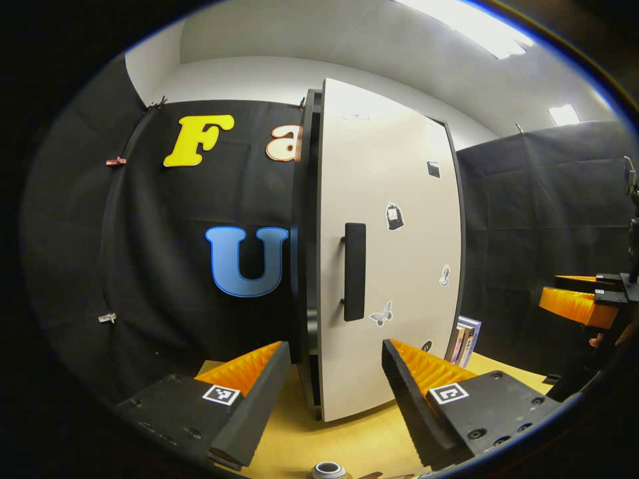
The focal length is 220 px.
Need depth of point column 402, row 366 from the camera.

about 96 mm

Measure point column 200, row 201 to point column 484, row 156, straight line.

about 1619 mm

need distance point column 275, row 237 to point column 309, row 191

about 479 mm

Distance of point column 275, row 237 from the lens?

about 804 mm

